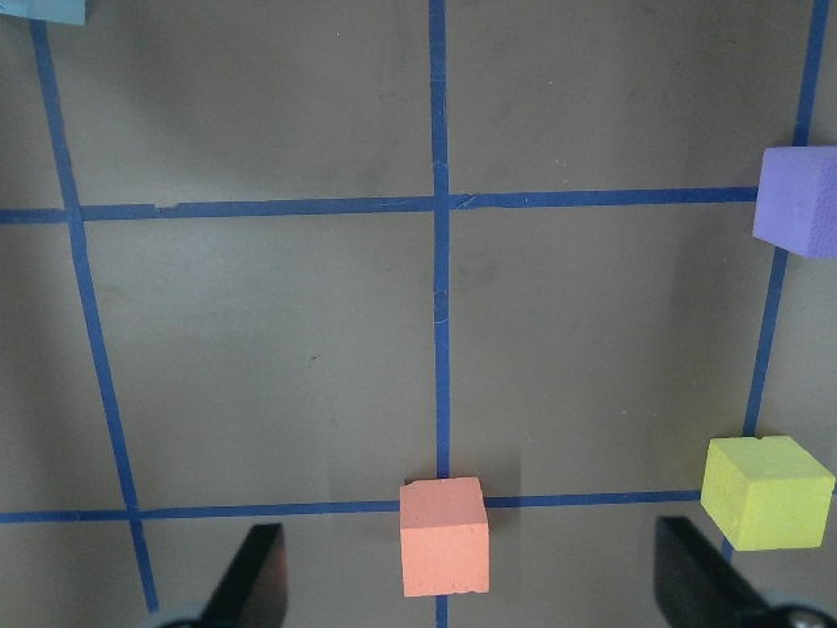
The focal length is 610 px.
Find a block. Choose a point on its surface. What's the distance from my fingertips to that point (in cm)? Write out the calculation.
Where the fingertips would meet: pixel (465, 533), depth ≈ 16.0 cm
Block: pixel (442, 510), depth ≈ 43.4 cm
Ahead = object depth − fingertip depth = 43.4 − 16.0 = 27.4 cm
Right of the fingertips ≈ 0.4 cm
Down from the fingertips ≈ 8.3 cm
Straight-line distance = √(ahead² + right² + down²) = √(27.4² + 0.4² + 8.3²) = 28.6 cm
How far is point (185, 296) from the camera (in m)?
0.422
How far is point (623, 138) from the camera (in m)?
0.393
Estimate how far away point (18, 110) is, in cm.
38.0
